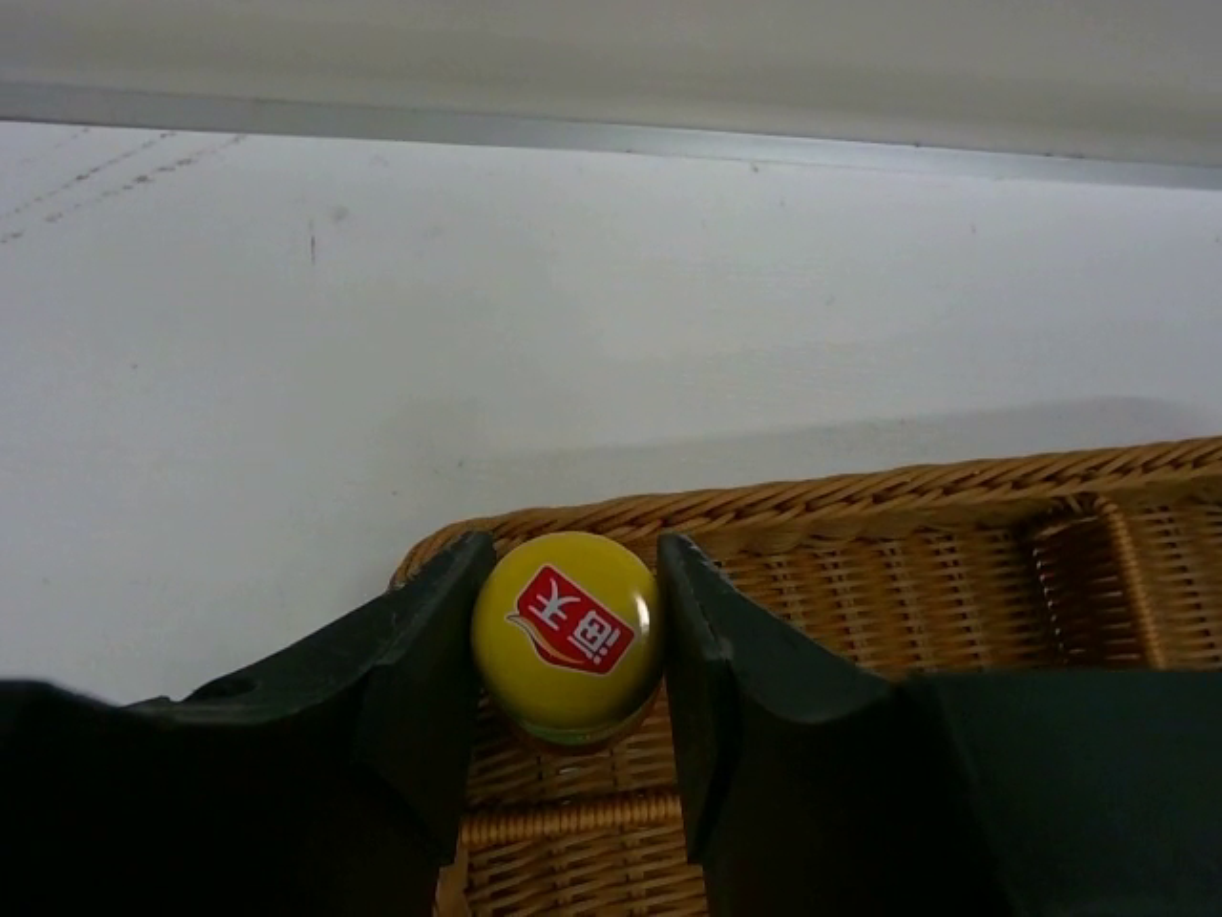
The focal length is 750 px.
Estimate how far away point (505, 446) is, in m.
0.34
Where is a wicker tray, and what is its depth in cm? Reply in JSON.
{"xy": [1075, 558], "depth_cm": 29.8}
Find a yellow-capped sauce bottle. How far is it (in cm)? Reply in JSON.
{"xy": [566, 629], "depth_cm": 11.9}
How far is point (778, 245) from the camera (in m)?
0.38
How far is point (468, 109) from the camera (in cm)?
39.2
